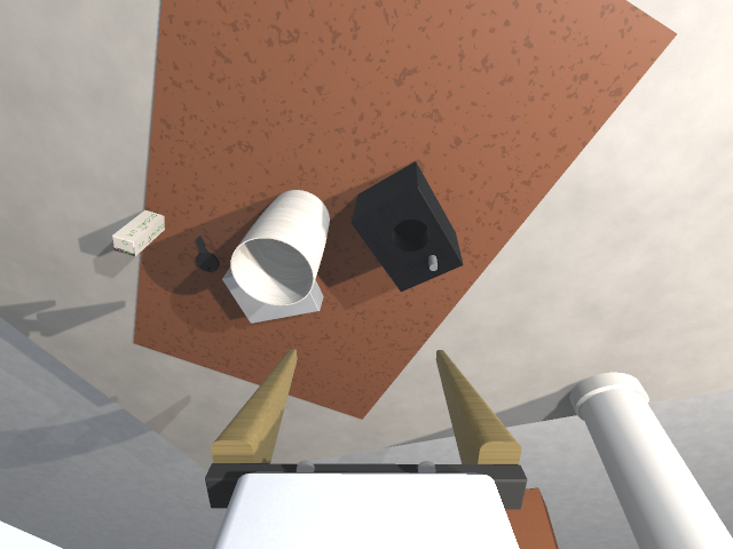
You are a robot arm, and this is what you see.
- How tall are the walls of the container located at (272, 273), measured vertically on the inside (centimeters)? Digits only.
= 10
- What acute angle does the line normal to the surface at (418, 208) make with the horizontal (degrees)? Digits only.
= 90
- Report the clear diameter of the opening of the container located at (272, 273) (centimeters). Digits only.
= 7
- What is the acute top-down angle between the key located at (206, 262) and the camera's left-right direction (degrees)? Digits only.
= 89
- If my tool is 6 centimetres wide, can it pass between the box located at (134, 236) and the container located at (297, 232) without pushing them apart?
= yes
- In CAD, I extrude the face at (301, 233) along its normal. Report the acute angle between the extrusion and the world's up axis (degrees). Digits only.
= 89
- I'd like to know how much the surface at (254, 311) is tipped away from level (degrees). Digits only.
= 0
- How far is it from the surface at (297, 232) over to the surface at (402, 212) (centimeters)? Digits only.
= 9
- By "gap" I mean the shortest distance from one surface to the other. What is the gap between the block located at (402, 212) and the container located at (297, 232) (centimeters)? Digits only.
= 3
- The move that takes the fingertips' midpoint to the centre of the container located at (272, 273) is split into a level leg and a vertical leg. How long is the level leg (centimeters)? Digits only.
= 10
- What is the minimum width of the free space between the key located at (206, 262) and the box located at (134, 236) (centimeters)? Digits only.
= 4
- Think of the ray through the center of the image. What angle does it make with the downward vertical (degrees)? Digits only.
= 36
